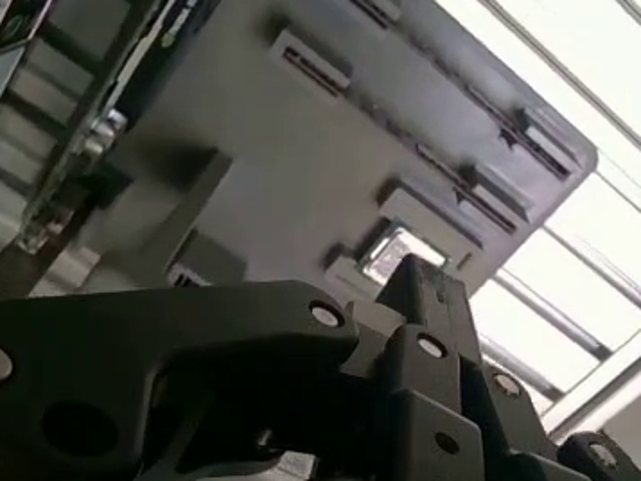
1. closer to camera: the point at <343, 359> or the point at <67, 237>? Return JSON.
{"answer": "point at <343, 359>"}
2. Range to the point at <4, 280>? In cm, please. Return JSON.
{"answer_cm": 28.2}
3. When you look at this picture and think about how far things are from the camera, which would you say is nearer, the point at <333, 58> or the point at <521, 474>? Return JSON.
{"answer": "point at <521, 474>"}
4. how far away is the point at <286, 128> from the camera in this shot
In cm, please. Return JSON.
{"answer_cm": 35.2}
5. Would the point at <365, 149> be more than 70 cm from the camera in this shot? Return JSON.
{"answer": false}
